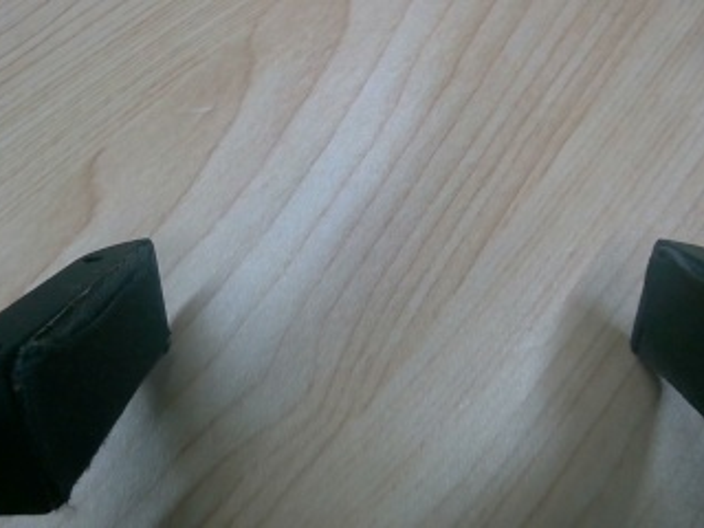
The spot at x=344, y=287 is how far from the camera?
Around 10.0cm
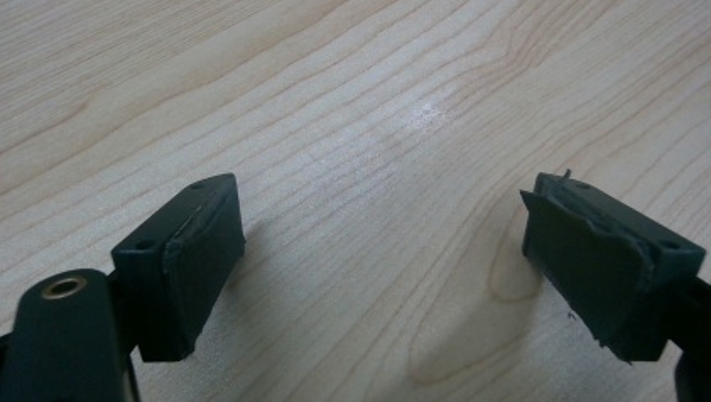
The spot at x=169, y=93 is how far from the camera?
Around 12.3cm
